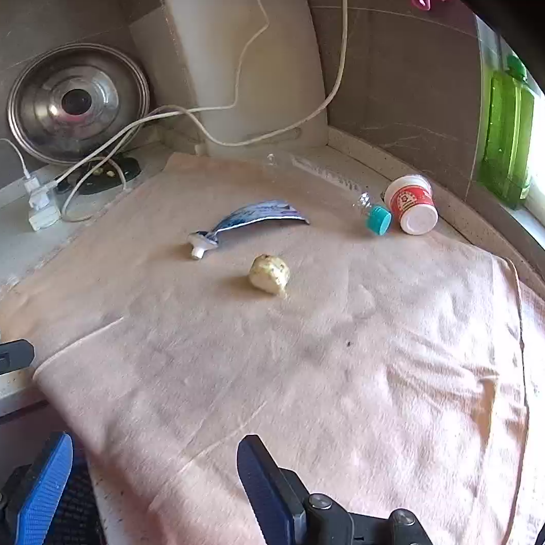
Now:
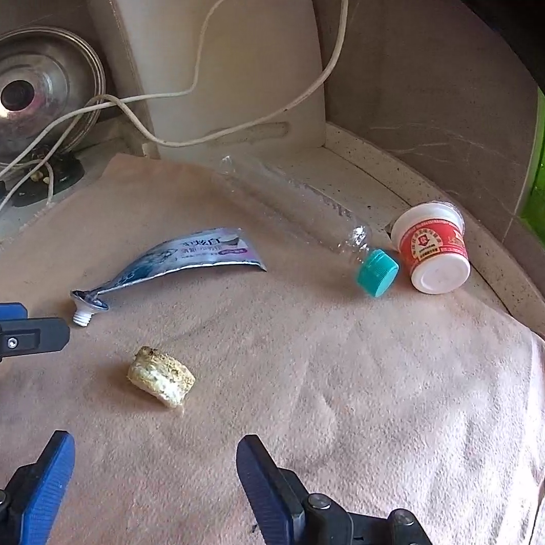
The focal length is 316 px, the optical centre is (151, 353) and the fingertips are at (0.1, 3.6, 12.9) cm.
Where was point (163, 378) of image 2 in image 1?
[277, 269]
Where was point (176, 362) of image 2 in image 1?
[281, 262]
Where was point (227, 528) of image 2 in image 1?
[334, 346]
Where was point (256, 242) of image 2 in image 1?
[299, 208]
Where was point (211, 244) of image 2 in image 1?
[273, 208]
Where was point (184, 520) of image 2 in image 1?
[307, 348]
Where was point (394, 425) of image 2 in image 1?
[406, 297]
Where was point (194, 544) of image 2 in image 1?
[319, 357]
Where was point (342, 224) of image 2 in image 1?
[353, 193]
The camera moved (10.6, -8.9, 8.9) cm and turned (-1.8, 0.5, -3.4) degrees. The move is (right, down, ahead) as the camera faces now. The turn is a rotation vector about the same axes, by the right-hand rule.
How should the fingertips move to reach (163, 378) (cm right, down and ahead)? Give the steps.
Match in image 1: (277, 269)
Lens distortion: too large to triangulate
Depth ≈ 16.8 cm
Right of the camera = (x − centre x) × depth ÷ focal length = (163 − 151) × 16.8 ÷ 316 = 0.6 cm
Down from the camera = (y − centre y) × depth ÷ focal length = (378 − 353) × 16.8 ÷ 316 = 1.3 cm
Offset = (right, down, depth) − fingertips = (0.6, 1.3, 16.8) − (0.1, 3.6, 12.9) = (0.5, -2.3, 3.9) cm
Is that point where the fingertips would close? no
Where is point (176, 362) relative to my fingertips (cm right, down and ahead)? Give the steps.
Match in image 1: (281, 262)
Lens distortion: too large to triangulate
Depth ≈ 17.3 cm
Right of the camera = (x − centre x) × depth ÷ focal length = (176 − 151) × 17.3 ÷ 316 = 1.4 cm
Down from the camera = (y − centre y) × depth ÷ focal length = (362 − 353) × 17.3 ÷ 316 = 0.5 cm
Offset = (right, down, depth) − fingertips = (1.4, 0.5, 17.3) − (0.1, 3.6, 12.9) = (1.3, -3.1, 4.4) cm
Is that point where the fingertips would close? no
